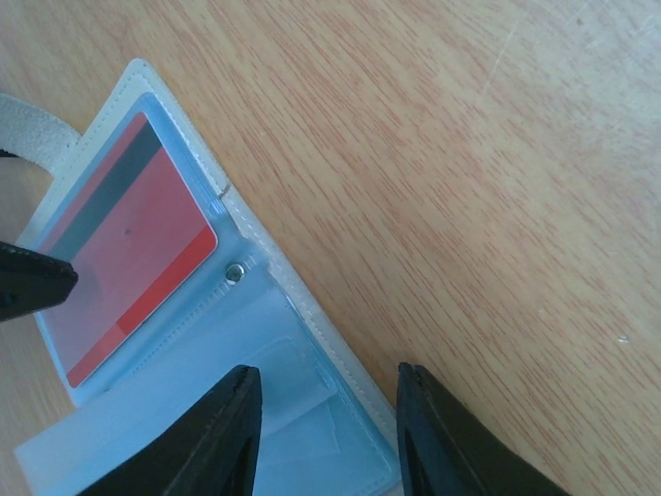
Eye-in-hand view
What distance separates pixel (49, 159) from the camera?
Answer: It's about 6.2 inches away.
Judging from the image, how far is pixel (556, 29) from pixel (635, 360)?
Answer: Around 2.7 inches, point to point.
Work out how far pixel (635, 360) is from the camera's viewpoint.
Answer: 3.0 inches from the camera.
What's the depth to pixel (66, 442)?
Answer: Maybe 5.9 inches.
